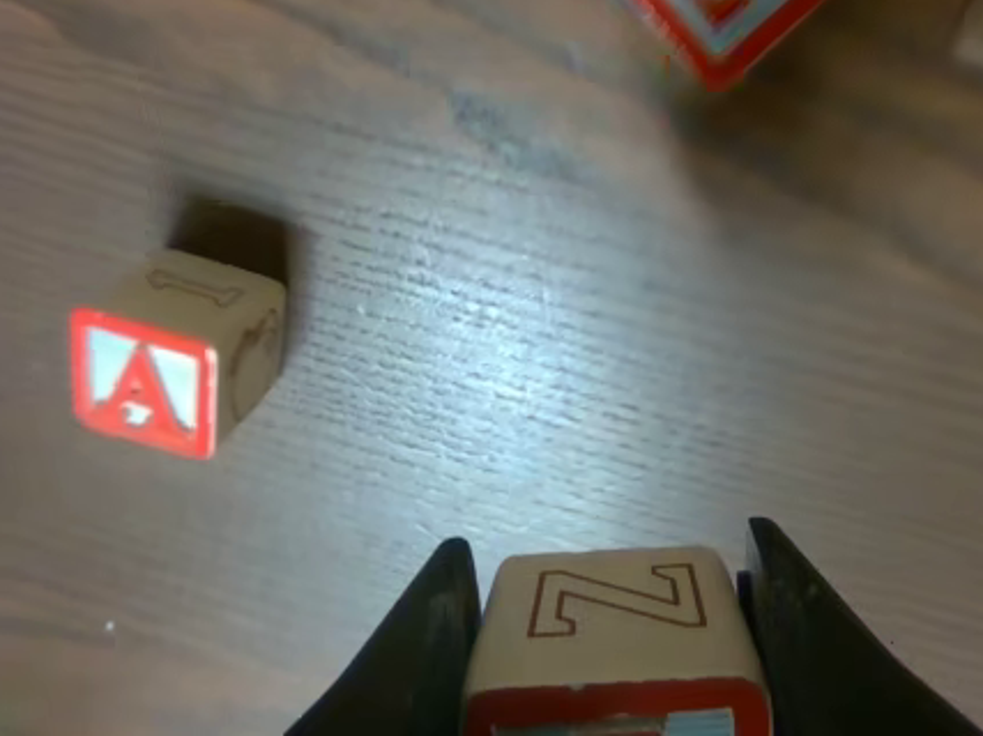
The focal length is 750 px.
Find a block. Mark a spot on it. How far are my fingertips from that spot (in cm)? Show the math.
Where the fingertips would meet: at (587, 592), depth ~ 9.5 cm
Block: at (613, 652), depth ~ 7.2 cm
Ahead = object depth - fingertip depth = 7.2 - 9.5 = -2.3 cm
Right of the fingertips ~ 0.3 cm
Down from the fingertips ~ -0.2 cm
Total distance = sqrt(ahead**2 + right**2 + down**2) = sqrt((-2.3)**2 + 0.3**2 + (-0.2)**2) = 2.3 cm
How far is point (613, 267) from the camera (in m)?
0.158
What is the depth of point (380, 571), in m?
0.206
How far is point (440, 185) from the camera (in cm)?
15.4
